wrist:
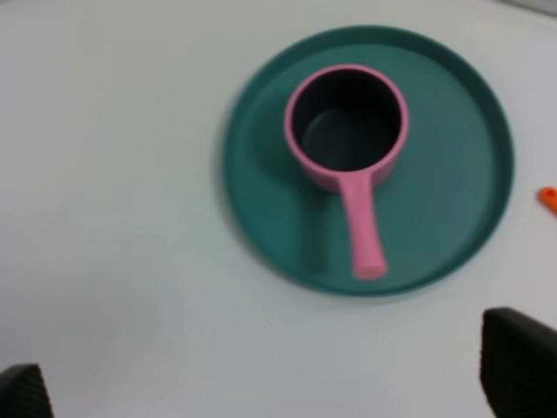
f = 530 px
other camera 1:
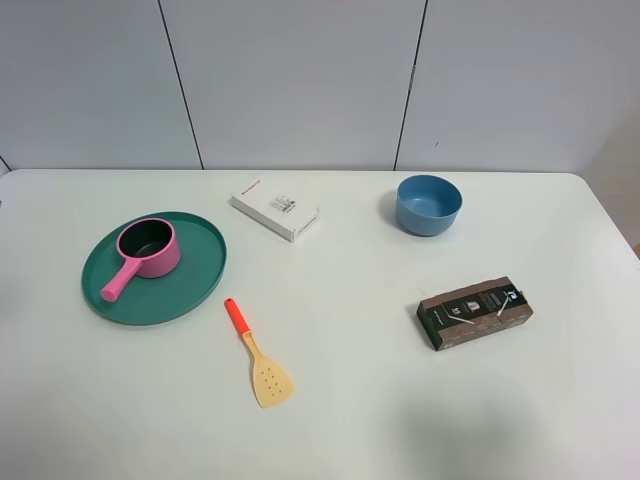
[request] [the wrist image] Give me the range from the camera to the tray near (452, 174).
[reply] 421 millimeters.
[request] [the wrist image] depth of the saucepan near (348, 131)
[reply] 445 millimeters.
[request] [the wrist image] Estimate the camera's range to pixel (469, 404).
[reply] 378 millimeters.
